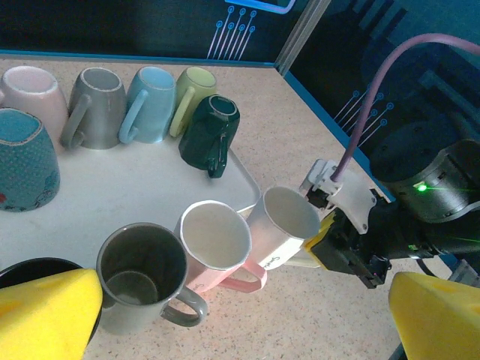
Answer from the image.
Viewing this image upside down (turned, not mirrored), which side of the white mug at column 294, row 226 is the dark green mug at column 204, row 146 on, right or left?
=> right
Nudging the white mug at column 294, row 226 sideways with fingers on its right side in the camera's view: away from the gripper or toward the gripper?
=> toward the gripper
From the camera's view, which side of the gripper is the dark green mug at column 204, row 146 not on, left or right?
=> right
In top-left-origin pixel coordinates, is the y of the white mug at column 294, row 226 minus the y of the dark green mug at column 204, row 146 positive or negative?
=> positive
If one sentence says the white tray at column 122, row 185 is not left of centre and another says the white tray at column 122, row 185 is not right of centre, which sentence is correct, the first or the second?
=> the second
